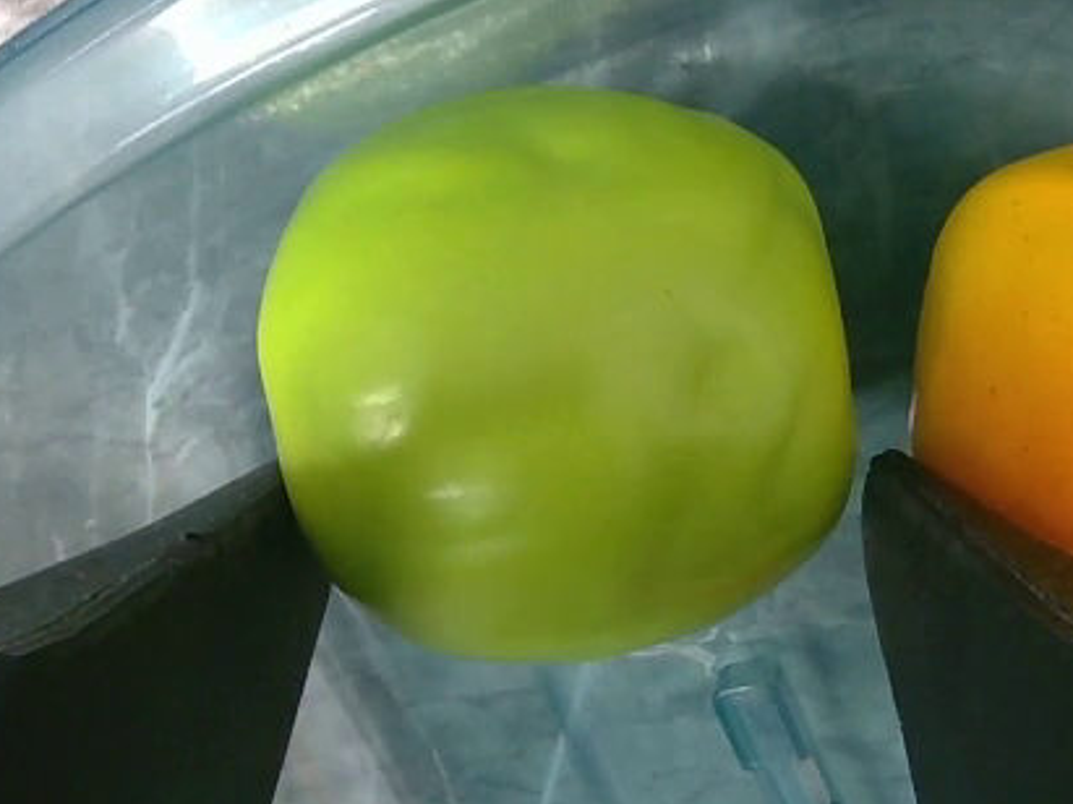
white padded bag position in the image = not in view
